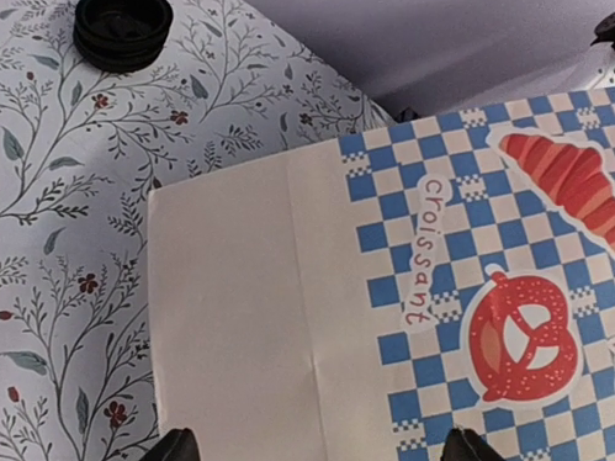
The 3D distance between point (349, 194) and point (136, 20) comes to 296 millimetres.
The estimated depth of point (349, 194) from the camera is 189 millimetres.
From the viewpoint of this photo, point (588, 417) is 130 millimetres away.
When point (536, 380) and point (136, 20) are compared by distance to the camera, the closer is point (536, 380).
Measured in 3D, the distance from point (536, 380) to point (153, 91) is 371 millimetres.
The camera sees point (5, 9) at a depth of 291 millimetres.
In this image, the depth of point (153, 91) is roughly 360 millimetres.
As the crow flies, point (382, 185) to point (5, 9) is 389 millimetres.
